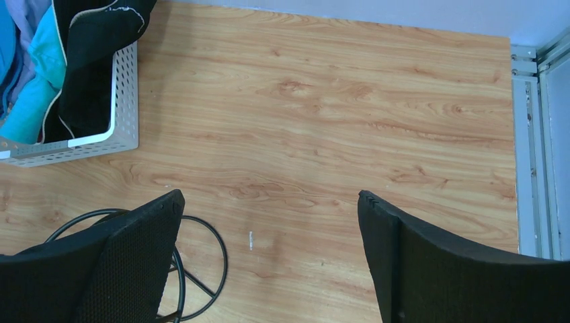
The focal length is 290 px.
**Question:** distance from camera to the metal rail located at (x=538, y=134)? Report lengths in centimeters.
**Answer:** 46.9 cm

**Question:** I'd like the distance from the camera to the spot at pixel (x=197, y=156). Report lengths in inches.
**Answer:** 18.2 in

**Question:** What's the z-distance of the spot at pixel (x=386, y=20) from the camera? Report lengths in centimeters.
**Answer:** 50.8 cm

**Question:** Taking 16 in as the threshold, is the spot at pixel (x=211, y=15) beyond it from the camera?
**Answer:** yep

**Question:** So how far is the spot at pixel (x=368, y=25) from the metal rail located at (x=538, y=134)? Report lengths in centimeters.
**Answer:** 33.6 cm

